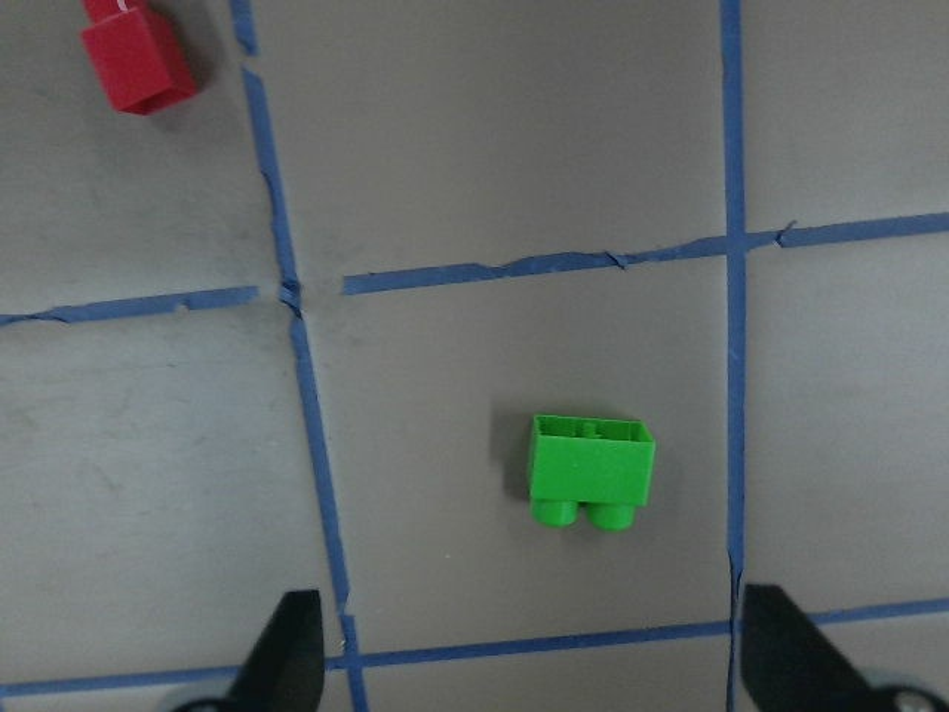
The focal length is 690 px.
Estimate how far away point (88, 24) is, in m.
0.333
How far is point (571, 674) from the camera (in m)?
0.438
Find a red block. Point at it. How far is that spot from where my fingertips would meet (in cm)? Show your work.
Where the fingertips would meet: at (528, 606), depth: about 16.0 cm
Red block: at (134, 48), depth: about 30.7 cm
Ahead = object depth - fingertip depth = 30.7 - 16.0 = 14.7 cm
Right of the fingertips: about -16.5 cm
Down from the fingertips: about -19.7 cm
Distance = sqrt(ahead^2 + right^2 + down^2) = sqrt(14.7^2 + (-16.5)^2 + (-19.7)^2) = 29.6 cm
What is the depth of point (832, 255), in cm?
36.4
